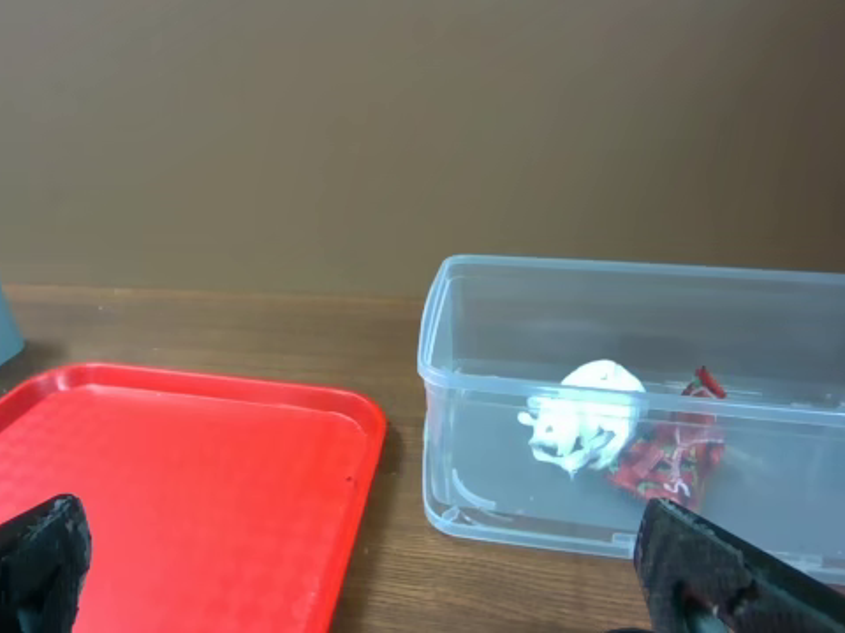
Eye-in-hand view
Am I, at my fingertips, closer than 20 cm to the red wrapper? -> No.
